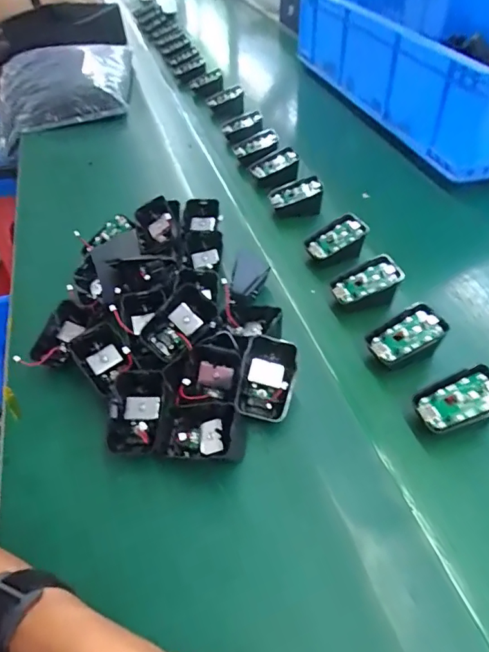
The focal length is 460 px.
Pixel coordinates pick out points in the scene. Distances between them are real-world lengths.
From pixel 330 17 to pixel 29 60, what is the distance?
25.74 inches

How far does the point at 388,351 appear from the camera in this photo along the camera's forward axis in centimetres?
42.2

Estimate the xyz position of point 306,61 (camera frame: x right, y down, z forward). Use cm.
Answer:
(13.6, -58.1, 102.2)

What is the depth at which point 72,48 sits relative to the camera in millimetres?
1024

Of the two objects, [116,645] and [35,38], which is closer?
[116,645]

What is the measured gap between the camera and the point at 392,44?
2.376 feet

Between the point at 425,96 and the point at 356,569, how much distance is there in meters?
0.744

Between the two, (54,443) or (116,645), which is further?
(54,443)

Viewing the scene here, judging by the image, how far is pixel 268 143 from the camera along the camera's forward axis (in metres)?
0.730

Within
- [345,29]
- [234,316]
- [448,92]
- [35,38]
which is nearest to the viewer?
[234,316]

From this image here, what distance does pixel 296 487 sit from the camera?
35.1 centimetres

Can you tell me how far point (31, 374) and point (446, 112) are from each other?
24.37 inches

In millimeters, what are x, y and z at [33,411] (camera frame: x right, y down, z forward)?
(-191, 78, 413)

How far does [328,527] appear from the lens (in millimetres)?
331

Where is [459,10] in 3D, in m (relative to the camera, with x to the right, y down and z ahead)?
(0.521, -0.766, 1.132)

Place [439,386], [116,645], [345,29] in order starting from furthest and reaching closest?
[345,29]
[439,386]
[116,645]

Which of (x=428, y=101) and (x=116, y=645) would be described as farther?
(x=428, y=101)

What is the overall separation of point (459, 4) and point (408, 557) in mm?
1322

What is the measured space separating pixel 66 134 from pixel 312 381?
0.739 m

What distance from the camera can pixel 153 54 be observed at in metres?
1.246

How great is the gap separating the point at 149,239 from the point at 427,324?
1.034 feet

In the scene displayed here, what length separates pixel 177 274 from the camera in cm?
47.3

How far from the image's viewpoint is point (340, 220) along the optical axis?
0.554 meters
